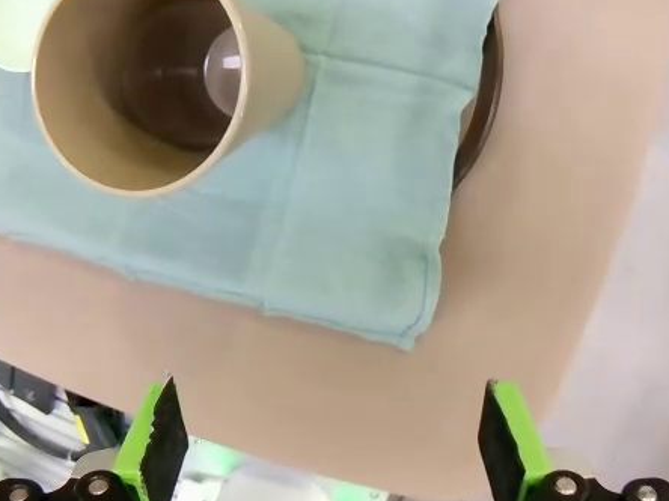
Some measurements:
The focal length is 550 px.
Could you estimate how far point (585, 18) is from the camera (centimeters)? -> 28.7 centimeters.
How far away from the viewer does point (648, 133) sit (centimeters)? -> 30.2 centimeters.
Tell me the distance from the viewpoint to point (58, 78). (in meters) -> 0.188 meters.
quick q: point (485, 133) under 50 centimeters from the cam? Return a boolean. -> True
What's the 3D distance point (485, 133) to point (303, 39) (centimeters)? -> 12.0 centimeters.
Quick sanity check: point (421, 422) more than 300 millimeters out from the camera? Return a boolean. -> True
